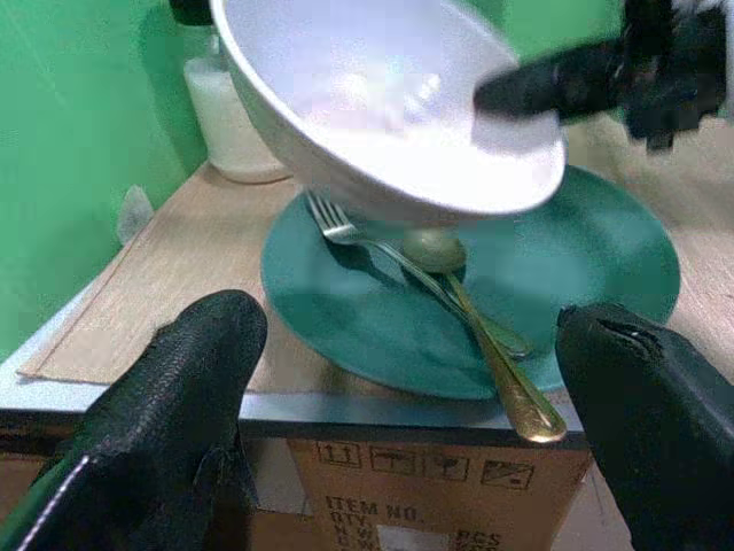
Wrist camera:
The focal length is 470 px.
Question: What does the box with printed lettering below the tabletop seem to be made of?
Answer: Brown cardboard

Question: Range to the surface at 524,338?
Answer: Its depth is about 23.6 cm.

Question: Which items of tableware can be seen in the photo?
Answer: Bowl, plate, fork and spoon

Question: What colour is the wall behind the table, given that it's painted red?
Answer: Green

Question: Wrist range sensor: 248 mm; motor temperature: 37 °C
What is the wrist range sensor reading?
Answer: 248 mm

